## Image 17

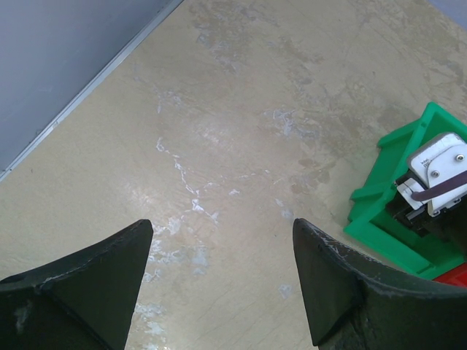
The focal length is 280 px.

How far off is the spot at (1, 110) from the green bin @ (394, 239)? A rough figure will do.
Around 46 cm
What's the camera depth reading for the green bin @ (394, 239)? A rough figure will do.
Around 34 cm
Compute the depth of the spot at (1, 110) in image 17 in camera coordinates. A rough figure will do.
Around 29 cm
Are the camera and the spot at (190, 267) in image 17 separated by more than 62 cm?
No
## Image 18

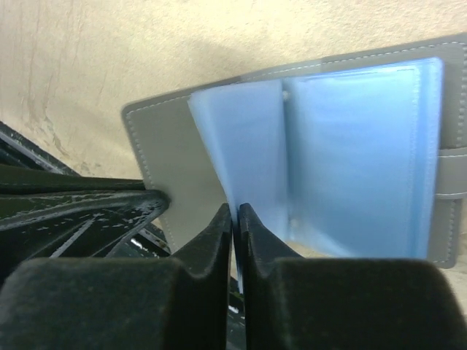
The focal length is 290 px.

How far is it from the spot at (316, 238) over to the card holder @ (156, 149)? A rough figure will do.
Around 10 cm
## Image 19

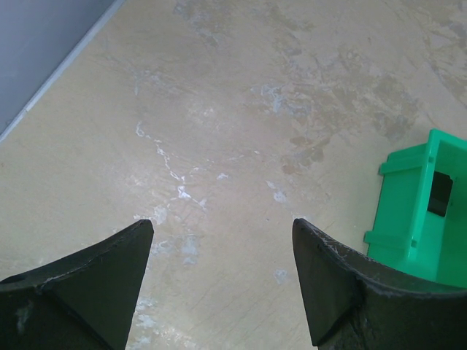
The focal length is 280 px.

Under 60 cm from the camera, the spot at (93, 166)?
Yes
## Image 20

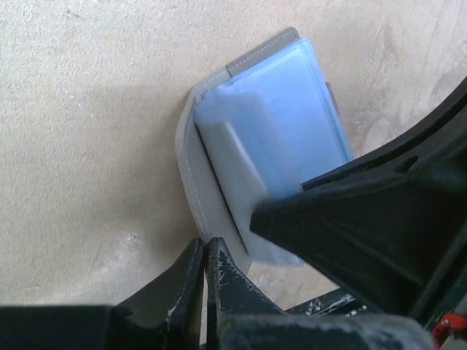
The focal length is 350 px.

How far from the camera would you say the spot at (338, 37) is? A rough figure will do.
Around 25 cm
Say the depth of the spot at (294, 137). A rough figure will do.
Around 20 cm
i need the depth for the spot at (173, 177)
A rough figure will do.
Around 19 cm
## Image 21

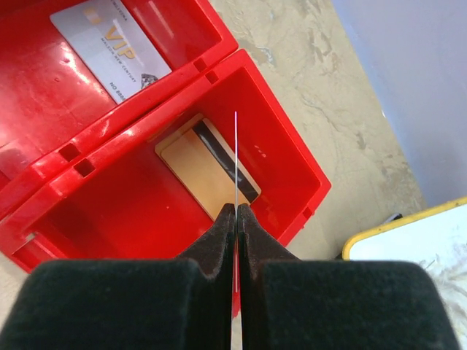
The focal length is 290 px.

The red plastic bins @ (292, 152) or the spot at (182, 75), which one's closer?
The spot at (182, 75)
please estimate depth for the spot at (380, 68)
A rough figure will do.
Around 37 cm
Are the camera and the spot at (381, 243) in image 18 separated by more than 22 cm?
No
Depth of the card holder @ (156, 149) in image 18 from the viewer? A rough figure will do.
Around 13 cm
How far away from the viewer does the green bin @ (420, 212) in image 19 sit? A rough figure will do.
Around 28 cm
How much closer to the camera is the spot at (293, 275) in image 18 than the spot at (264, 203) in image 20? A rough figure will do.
14 cm
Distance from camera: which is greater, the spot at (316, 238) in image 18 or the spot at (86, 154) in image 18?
The spot at (86, 154) in image 18
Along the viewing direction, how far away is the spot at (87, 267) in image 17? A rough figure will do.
Around 8 cm
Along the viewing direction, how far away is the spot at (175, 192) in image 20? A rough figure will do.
Around 19 cm
